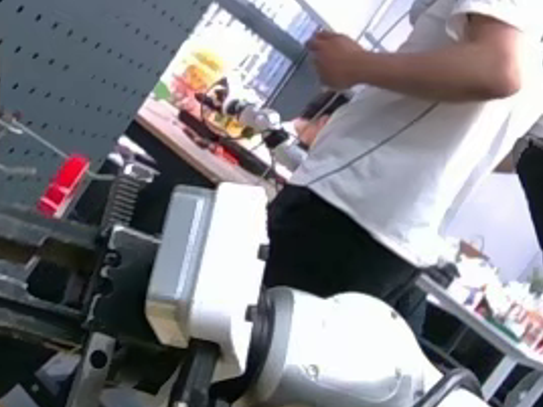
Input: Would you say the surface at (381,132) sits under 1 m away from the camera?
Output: Nope.
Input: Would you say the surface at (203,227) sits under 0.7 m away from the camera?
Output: Yep.
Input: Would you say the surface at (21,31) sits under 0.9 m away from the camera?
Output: Yep.
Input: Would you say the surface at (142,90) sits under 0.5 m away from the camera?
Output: Nope.
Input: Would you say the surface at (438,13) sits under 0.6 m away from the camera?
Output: Nope.
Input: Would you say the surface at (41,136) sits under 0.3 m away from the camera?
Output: Nope.
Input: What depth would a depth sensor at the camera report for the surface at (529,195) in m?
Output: Approximately 0.113 m.
